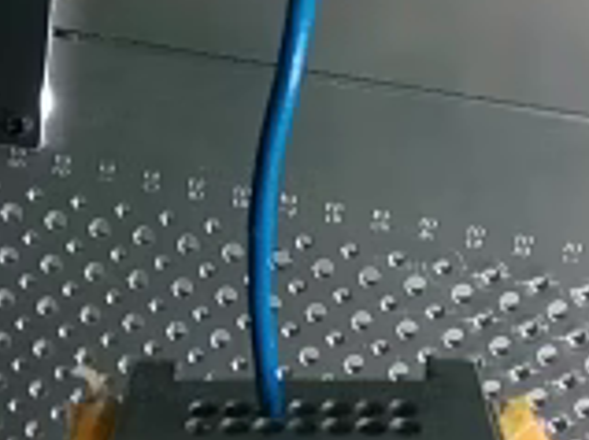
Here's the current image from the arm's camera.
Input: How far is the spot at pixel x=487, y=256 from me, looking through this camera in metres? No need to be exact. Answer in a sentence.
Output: The depth is 0.47 m.
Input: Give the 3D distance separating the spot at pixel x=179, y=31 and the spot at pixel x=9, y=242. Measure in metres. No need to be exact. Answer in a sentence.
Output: That's roughly 0.12 m.
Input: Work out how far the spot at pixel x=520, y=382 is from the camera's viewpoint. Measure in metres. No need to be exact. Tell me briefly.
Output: 0.48 m, roughly.
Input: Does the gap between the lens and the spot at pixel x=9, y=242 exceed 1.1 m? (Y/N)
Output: N.
